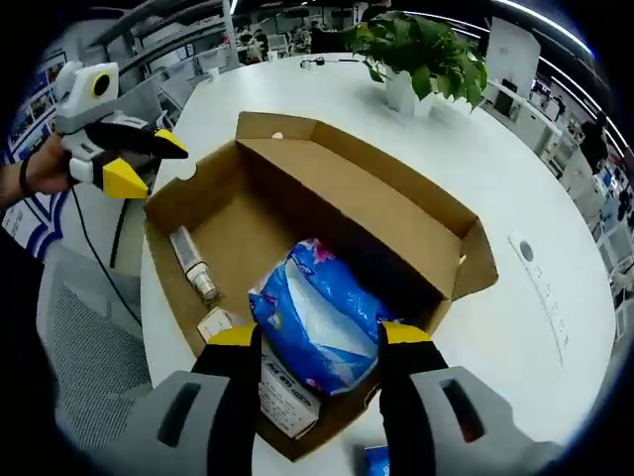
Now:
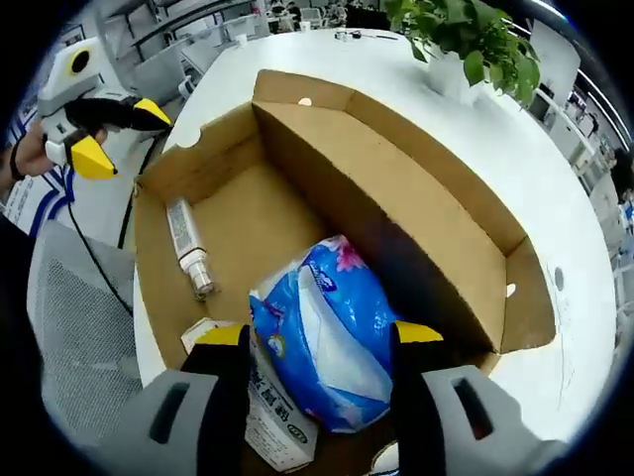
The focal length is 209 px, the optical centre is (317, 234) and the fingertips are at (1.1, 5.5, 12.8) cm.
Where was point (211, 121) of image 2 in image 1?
[204, 157]
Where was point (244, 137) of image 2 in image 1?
[231, 168]
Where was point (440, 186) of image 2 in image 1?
[393, 191]
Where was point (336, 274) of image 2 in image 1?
[313, 265]
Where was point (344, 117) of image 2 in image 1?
[310, 145]
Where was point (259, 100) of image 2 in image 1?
[241, 138]
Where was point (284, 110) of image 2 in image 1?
[262, 144]
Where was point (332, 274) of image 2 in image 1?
[310, 265]
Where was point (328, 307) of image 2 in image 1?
[310, 286]
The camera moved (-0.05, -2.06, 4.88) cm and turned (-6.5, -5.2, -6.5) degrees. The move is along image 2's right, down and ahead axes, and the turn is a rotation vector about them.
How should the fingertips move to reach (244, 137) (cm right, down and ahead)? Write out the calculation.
Same point in image 1: (231, 168)
Lens distortion: significant, but it mostly cancels in the depth
Without the rotation = (231, 168) rotated by (6.5, 5.2, 6.5) degrees = (258, 135)
Shift in x = 258 − 244 = 14 px
Pixels from centre = 258 − 317 = -59 px
Depth = (focal length × move right − pixels from centre × move ahead) ÷ shift = (209 × (-0.05) − (-59) × 4.88) ÷ 14 = (-10.45 − (-287.92)) ÷ 14 = 277.47 ÷ 14 = 19.8 cm
Right of the camera ≈ -8.0 cm
Down from the camera ≈ -10.4 cm
Offset = (right, down, depth) − fingertips = (-8.0, -10.4, 19.8) − (1.1, 5.5, 12.8) = (-9.1, -15.9, 7.0) cm
Between the fingers? no
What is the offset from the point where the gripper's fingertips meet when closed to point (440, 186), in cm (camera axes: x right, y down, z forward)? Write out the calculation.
Same point in image 1: (393, 191)
Lens distortion: too large to triangulate
Depth ≈ 20.2 cm
Right of the camera ≈ 13.8 cm
Down from the camera ≈ -5.3 cm
Offset = (right, down, depth) − fingertips = (13.8, -5.3, 20.2) − (1.1, 5.5, 12.8) = (12.7, -10.8, 7.4) cm
Between the fingers? no
